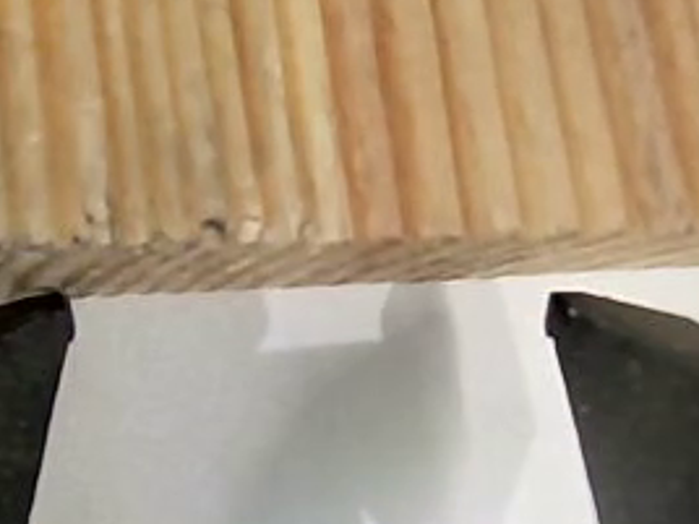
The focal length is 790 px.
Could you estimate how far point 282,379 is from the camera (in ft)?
0.381

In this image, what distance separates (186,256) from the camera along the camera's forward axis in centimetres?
8.9

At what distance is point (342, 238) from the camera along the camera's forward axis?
8.6 cm

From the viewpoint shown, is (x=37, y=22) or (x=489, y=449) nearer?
(x=37, y=22)

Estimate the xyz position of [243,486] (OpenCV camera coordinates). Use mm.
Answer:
(-15, 32, 112)

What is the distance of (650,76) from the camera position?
0.100 metres

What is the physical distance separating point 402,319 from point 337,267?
2.4 centimetres

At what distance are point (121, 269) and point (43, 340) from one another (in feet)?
0.040

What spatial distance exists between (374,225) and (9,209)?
0.037 m

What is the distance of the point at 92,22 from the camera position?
0.083 meters

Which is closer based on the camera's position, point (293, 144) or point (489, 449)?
point (293, 144)

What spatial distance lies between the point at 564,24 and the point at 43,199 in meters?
0.065

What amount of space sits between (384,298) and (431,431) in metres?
0.022

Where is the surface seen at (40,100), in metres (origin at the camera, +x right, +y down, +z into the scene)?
(-0.031, -0.016, 0.080)

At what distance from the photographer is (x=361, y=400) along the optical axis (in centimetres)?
11.9

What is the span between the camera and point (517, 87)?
95 millimetres

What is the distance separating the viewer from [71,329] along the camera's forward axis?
10.1 cm

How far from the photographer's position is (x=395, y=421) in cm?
12.0

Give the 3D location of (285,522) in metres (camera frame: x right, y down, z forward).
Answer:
(-0.009, 0.037, 0.112)
